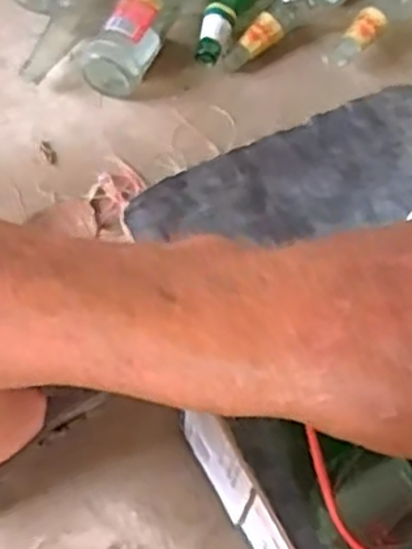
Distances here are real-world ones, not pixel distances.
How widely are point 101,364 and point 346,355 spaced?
6.8cm

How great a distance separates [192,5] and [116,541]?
645 mm

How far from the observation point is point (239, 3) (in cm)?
100.4

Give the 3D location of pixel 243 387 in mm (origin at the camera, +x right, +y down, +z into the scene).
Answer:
(10, 31, 232)

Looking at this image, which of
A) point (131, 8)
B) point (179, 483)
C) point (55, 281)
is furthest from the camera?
point (131, 8)

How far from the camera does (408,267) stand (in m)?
0.248

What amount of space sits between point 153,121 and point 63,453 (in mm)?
393

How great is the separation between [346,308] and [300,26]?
81.3 cm

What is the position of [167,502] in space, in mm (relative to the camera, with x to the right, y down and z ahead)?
(-34, 198, 734)

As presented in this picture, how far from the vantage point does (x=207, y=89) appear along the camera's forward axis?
0.982 metres

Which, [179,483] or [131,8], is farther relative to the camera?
[131,8]

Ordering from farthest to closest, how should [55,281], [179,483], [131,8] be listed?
[131,8]
[179,483]
[55,281]

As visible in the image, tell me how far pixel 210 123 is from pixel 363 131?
0.370 meters

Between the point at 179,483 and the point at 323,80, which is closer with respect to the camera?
the point at 179,483

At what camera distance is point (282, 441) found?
0.509 m

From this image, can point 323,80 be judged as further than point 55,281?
Yes

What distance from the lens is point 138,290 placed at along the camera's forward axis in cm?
23.0

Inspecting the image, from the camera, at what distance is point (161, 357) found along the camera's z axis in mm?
225

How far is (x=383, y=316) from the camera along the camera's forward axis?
241mm

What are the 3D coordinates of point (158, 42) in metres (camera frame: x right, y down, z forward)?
(-0.056, -0.273, 0.965)

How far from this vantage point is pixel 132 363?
0.224 metres

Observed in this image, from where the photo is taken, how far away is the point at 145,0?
3.087ft
